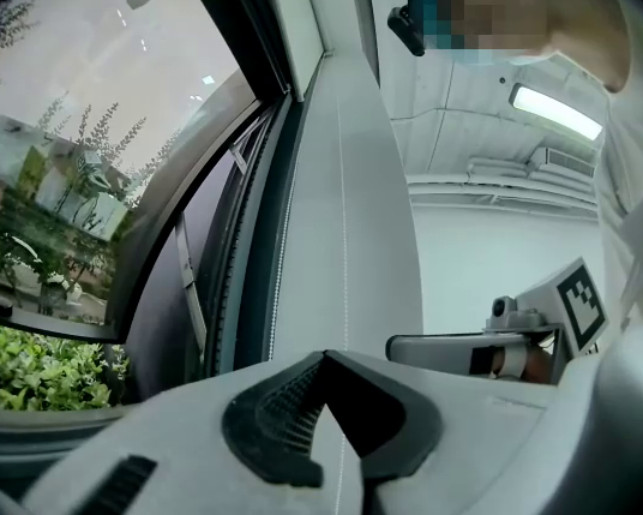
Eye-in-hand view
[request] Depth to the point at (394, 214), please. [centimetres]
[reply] 29.2 centimetres
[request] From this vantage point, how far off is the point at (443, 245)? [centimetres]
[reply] 163.2 centimetres
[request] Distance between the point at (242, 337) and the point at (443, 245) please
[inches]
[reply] 76.6 inches
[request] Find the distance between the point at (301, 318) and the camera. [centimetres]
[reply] 27.4 centimetres
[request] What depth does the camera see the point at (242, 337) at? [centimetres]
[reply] 24.7 centimetres
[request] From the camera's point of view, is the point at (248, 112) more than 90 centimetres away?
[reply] No
